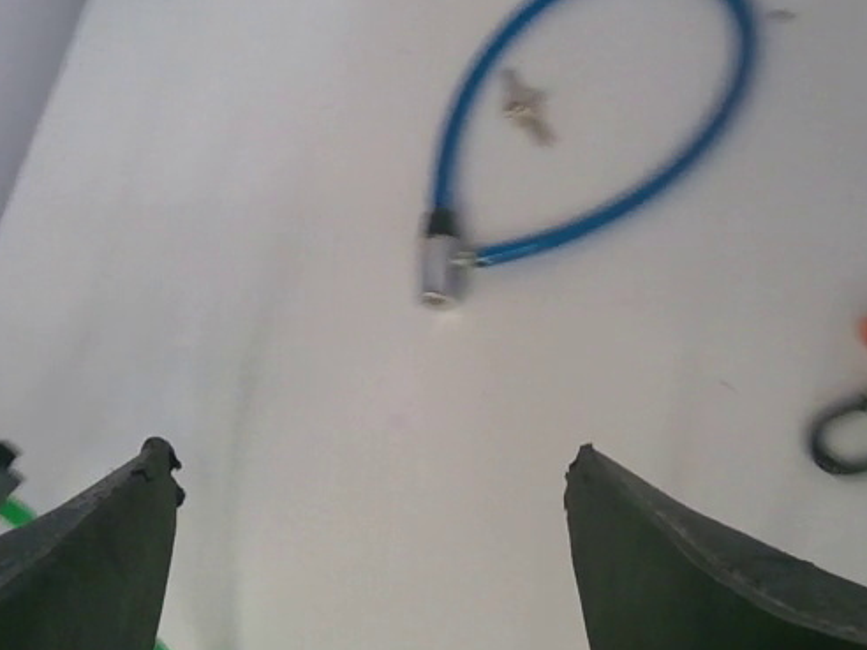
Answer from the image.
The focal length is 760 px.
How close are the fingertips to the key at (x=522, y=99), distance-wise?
39.6cm from the fingertips.
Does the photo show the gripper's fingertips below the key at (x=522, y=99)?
Yes.
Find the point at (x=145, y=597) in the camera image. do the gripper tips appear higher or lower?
The gripper tips are higher in the camera image.
